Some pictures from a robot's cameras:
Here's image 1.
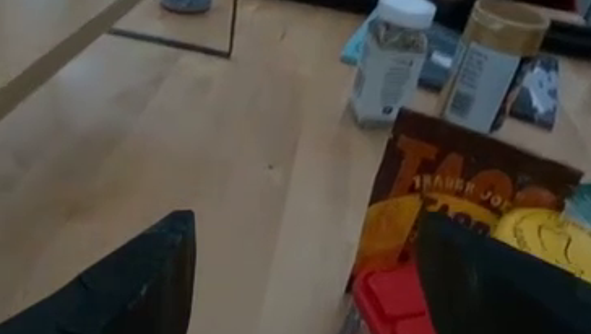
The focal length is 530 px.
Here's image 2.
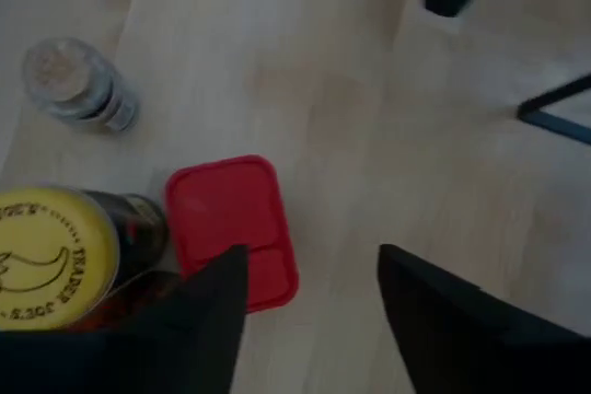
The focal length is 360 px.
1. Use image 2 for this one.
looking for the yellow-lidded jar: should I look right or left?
left
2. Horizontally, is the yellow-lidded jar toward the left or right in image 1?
right
